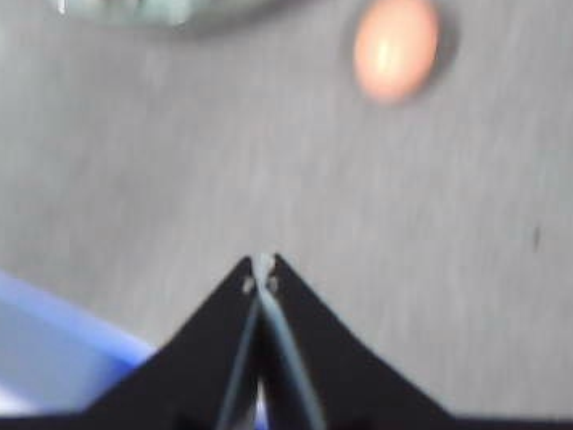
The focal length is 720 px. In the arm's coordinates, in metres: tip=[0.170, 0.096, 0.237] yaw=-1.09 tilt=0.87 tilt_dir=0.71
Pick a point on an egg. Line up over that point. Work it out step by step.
Egg: at (398, 42)
Where the gripper would land: (384, 413)
Offset right in the image ≈ 0.023 m
Offset up in the image ≈ 0.175 m
Image right, in the arm's axes = (cos(yaw), sin(yaw)) = (cos(-1.09), sin(-1.09)) = (0.462, -0.887)
Image up, in the arm's axes = (-sin(yaw), cos(yaw)) = (0.887, 0.462)
Move = offset right × image right + offset up × image up = 0.023 × (0.462, -0.887) + 0.175 × (0.887, 0.462) = (0.166, 0.060) m
Target = tip + move = (0.170, 0.096) + (0.166, 0.060) = (0.336, 0.156) m
Length of the move = √(0.166² + 0.060²) = 0.177 m
Already lined up (within 0.02 m)? 0.177 ≥ 0.02, so no
